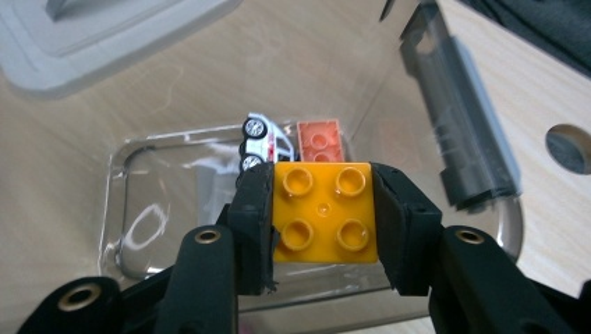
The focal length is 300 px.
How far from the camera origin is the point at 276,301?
0.211m

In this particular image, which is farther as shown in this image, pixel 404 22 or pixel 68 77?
pixel 68 77

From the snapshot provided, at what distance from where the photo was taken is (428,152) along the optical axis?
0.149 meters

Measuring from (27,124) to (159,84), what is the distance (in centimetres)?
11.4

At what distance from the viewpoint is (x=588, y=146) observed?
27.5 cm

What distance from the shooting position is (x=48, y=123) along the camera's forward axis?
0.846ft

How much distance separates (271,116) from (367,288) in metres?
0.158

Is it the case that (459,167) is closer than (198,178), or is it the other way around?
(459,167)

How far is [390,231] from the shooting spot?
80mm

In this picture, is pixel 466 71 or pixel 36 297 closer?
pixel 466 71

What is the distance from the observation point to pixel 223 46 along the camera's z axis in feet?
0.958

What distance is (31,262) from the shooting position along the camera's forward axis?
0.707 ft

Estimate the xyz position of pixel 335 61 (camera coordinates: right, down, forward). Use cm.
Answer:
(3.9, -10.1, 29.1)

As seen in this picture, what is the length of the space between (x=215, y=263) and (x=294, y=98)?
0.228m

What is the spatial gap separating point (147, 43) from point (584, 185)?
404 millimetres

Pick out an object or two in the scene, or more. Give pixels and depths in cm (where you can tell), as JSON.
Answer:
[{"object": "white toy car", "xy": [262, 144], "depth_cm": 20.5}, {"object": "yellow four-stud brick", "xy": [322, 212], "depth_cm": 9.4}, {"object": "clear plastic box", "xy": [126, 209]}, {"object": "orange brick", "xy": [319, 141], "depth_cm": 22.9}]

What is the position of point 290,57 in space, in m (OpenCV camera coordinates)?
(-0.004, -0.105, 0.291)

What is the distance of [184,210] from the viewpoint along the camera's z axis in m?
0.231
